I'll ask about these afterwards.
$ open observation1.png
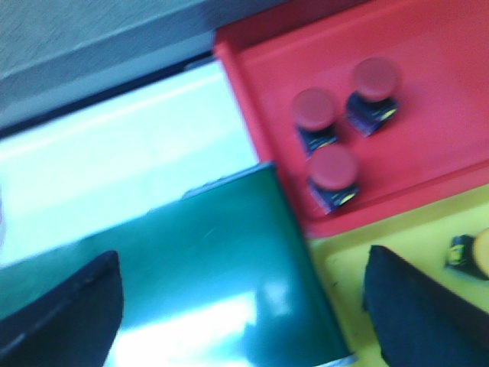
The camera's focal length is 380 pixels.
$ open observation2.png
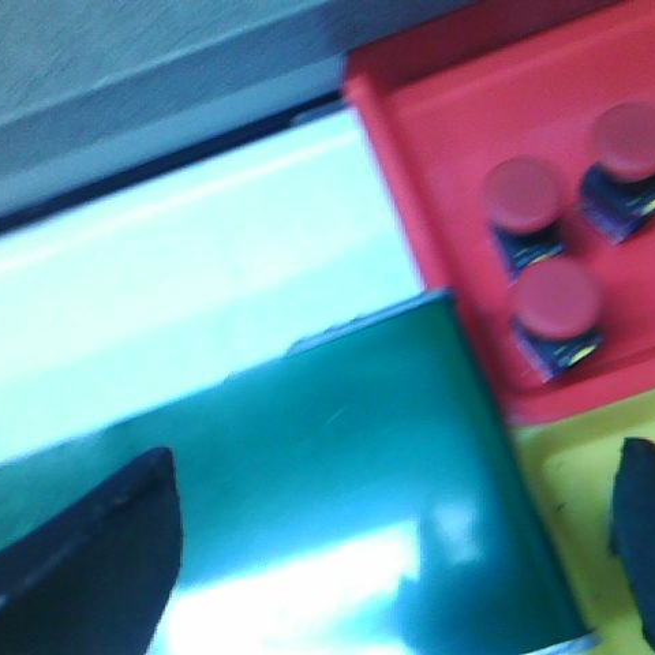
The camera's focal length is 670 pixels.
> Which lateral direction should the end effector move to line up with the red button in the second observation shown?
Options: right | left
right
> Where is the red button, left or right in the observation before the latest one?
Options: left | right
right
